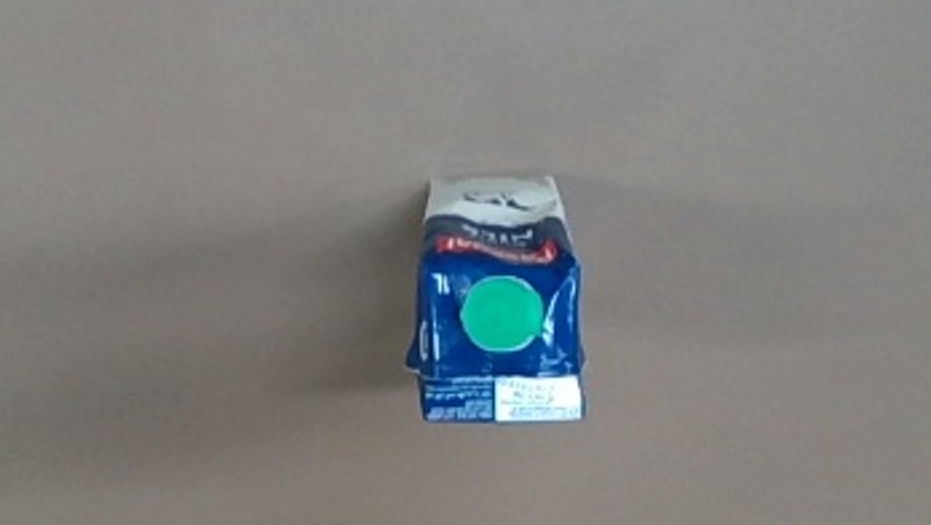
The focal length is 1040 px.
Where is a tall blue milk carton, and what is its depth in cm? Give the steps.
Position in the image: (498, 357)
Edge pixels: (418, 300), (579, 300)
Apparent size = 579 - 418 = 161 px
Actual size ≈ 7.0 cm
Depth = focal length * actual size / apparent size = 1040 * 7.0 / 161 = 45.2 cm
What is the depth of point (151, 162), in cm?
64.0
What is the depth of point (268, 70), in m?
0.626
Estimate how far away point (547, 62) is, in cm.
61.9
